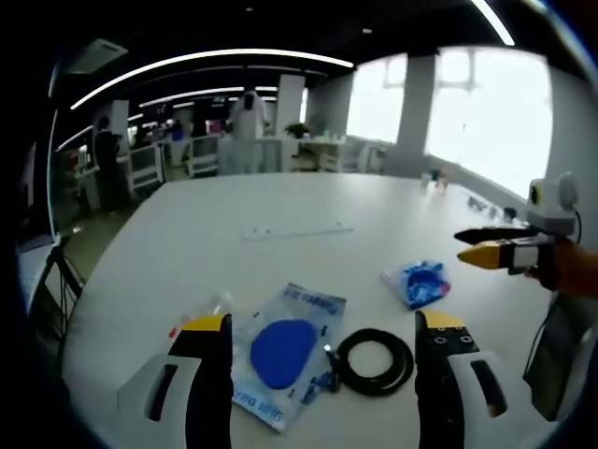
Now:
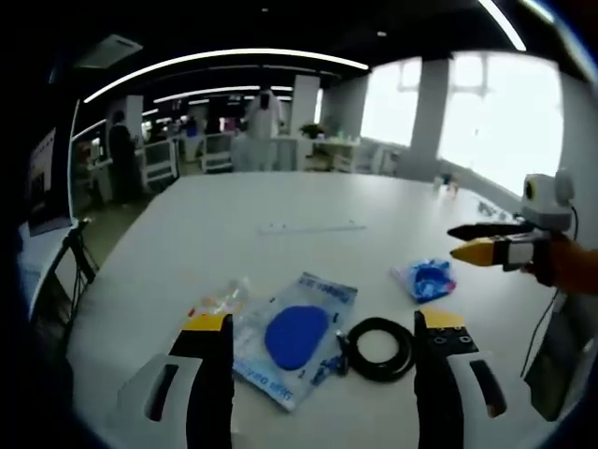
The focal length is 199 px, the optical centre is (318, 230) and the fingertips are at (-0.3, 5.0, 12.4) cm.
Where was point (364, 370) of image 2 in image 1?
[356, 385]
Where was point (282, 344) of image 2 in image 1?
[269, 362]
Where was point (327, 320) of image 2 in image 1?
[315, 334]
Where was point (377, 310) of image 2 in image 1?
[368, 320]
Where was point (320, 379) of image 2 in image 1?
[311, 398]
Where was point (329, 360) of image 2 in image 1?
[319, 377]
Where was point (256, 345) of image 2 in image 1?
[242, 364]
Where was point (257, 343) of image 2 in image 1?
[242, 362]
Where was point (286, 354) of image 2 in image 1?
[274, 372]
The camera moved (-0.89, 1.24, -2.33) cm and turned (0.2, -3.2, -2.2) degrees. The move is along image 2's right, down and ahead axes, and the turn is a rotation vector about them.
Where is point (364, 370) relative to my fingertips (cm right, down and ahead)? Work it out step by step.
Match in image 1: (356, 385)
Lens distortion: too large to triangulate
Estimated depth ≈ 20.7 cm
Right of the camera ≈ 6.0 cm
Down from the camera ≈ 18.0 cm
From the fingertips = (right, down, depth) - fingertips = (6.0, 18.0, 20.7) - (-0.3, 5.0, 12.4) = (6.3, 13.0, 8.3) cm
Between the fingers? no
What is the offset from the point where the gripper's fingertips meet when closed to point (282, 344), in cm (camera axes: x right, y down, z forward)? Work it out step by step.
Match in image 1: (269, 362)
Lens distortion: too large to triangulate
Estimated depth ≈ 22.8 cm
Right of the camera ≈ -4.7 cm
Down from the camera ≈ 14.9 cm
From the fingertips = (right, down, depth) - fingertips = (-4.7, 14.9, 22.8) - (-0.3, 5.0, 12.4) = (-4.4, 9.9, 10.4) cm
Between the fingers? no
